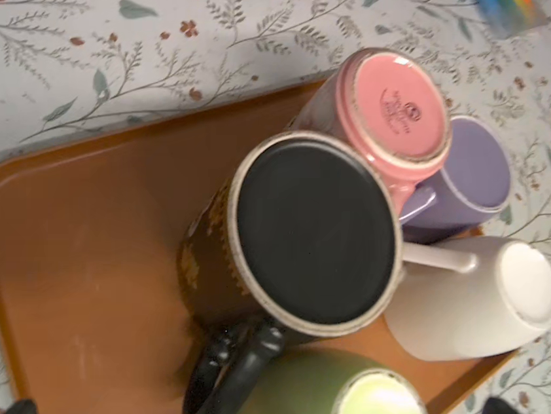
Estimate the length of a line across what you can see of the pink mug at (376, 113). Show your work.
True size ~ 8.4 cm
Opposite edges: (330, 77), (442, 166)
Size in pixels = sqrt((442 - 330)**2 + (166 - 77)**2) = 143 px
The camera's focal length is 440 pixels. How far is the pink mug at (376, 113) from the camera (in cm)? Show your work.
Distance = focal length * true size / size in pixels = 440 * 8.4 / 143 = 25.8 cm
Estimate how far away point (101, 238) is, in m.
0.29
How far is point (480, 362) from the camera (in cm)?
36.9
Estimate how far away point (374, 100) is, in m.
0.27
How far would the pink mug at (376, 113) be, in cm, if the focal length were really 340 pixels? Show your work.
Distance = focal length * true size / size in pixels = 340 * 8.4 / 143 = 20.0 cm
